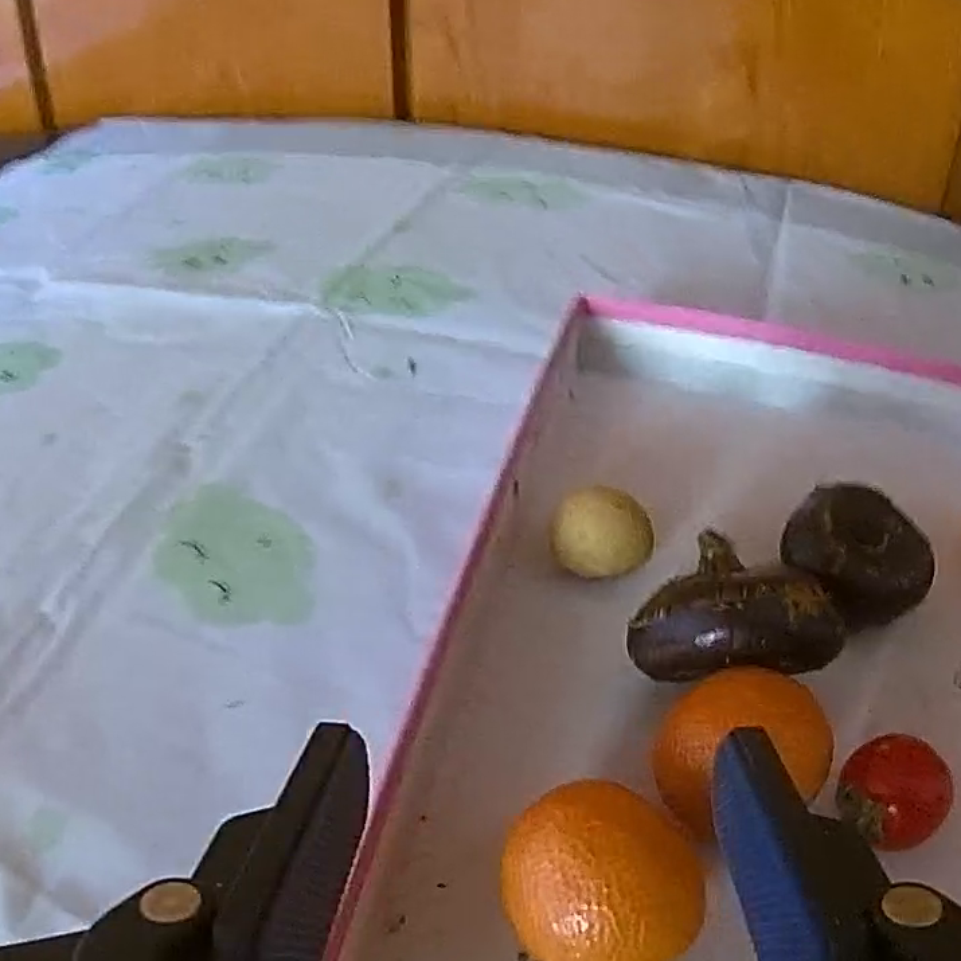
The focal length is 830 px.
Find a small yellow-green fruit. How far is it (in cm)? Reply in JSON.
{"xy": [598, 530], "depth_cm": 22.1}
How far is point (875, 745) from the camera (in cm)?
17.6
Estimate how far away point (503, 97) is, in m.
0.51
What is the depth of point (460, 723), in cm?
20.1
